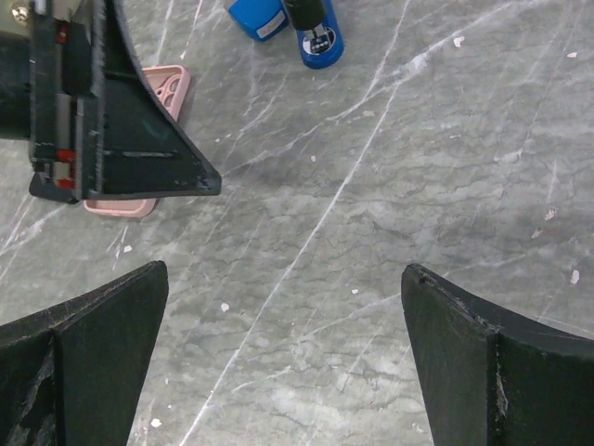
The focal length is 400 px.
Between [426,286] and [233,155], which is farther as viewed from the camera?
[233,155]

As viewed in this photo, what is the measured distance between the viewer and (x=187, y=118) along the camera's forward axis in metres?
0.37

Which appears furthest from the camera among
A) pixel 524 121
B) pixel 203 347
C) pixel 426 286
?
pixel 203 347

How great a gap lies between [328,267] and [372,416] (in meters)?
0.10

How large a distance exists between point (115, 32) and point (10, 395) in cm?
17.5

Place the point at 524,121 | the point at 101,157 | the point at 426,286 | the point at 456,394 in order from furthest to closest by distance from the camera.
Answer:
the point at 524,121 → the point at 101,157 → the point at 426,286 → the point at 456,394

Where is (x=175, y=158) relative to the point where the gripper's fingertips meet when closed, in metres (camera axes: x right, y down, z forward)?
(-0.065, -0.055, 0.084)

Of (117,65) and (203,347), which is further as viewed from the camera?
(203,347)

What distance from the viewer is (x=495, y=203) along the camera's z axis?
0.26 meters

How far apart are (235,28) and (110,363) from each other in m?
0.36

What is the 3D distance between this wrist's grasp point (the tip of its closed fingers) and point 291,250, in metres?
0.15

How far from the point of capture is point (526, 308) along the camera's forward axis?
9.18 inches

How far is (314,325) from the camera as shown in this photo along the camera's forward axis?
272mm

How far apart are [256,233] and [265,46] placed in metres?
0.18

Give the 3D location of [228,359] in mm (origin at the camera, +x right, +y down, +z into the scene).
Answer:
(-48, 96, 285)

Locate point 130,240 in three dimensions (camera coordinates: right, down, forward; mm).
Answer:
(-145, 15, 350)

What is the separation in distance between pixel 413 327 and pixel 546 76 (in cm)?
23.4

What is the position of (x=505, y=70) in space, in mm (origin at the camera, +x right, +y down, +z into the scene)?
(148, -109, 283)

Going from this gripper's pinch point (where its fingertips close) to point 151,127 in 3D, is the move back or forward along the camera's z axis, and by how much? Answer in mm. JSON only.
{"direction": "forward", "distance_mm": 71}

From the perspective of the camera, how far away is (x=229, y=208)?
1.066 ft

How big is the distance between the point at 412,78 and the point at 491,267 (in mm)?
153

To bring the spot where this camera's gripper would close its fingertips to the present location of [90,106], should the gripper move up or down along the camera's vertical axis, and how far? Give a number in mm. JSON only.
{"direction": "up", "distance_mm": 73}

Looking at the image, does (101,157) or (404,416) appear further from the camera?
(404,416)

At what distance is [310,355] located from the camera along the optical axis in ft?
0.88

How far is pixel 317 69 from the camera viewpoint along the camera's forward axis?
339 mm

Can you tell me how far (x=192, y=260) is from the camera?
0.32 m

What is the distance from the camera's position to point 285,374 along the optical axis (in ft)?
0.88
